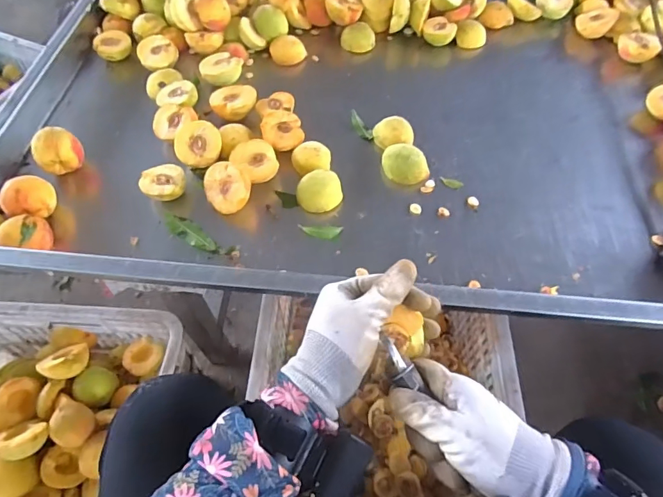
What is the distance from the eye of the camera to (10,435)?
1.919 ft

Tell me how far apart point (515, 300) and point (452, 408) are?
0.179 metres

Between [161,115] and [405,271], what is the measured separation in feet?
1.551

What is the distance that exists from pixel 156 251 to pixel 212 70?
12.79 inches

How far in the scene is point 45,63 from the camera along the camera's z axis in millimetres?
685

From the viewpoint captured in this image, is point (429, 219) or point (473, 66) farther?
point (473, 66)

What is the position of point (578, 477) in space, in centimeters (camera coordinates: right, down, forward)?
(16.4, 15.3, 29.8)

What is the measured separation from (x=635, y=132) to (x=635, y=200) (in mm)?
150

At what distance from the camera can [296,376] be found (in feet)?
1.096

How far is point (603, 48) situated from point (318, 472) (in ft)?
2.826

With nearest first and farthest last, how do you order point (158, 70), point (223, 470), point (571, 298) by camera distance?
1. point (223, 470)
2. point (571, 298)
3. point (158, 70)

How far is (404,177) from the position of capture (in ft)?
1.977

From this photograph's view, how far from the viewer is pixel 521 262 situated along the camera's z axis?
1.774 ft

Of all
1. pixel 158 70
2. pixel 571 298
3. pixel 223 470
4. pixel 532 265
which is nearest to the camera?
pixel 223 470

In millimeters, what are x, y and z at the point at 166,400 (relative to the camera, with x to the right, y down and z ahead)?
(-160, 148, 435)

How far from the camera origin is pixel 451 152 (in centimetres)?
64.3

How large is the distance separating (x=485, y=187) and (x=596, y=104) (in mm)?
266

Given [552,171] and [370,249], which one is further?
[552,171]

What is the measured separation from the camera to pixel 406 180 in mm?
603

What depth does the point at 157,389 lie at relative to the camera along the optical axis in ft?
1.429

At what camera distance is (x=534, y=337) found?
95.4 cm

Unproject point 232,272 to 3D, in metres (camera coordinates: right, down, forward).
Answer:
(-0.107, 0.026, 0.484)

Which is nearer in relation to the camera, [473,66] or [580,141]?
[580,141]
